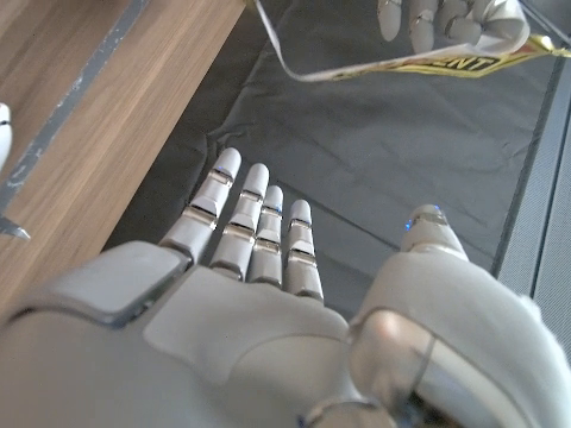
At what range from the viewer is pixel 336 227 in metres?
0.56

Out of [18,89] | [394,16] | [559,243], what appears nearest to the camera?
[18,89]

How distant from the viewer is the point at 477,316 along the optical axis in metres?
0.05

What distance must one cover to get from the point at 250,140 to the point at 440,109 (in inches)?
19.19

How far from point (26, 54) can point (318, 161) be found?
45.6 cm

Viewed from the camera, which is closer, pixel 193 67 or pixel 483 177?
pixel 193 67

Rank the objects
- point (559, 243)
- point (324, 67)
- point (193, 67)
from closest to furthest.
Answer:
point (193, 67) < point (324, 67) < point (559, 243)

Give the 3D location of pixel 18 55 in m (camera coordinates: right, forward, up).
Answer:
(-0.157, 0.161, 0.086)

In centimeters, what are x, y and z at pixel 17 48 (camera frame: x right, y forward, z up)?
(-15.5, 15.9, 8.8)

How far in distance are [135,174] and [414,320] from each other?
1.505ft

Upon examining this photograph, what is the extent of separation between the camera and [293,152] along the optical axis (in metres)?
0.55

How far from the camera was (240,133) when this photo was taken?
520mm

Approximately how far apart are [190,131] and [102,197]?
0.20 m

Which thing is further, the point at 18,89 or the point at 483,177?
the point at 483,177

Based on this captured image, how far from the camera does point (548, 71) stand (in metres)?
0.78

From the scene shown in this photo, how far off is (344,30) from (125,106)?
0.51 m

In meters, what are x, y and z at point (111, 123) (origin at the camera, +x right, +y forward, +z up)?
(-0.187, 0.290, 0.090)

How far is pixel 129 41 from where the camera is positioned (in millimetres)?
253

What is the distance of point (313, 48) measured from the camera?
0.58m

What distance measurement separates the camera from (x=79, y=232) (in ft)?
1.10

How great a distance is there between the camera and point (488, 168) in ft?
2.28

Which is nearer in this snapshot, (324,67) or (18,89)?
(18,89)

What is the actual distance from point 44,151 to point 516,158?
97.6 centimetres
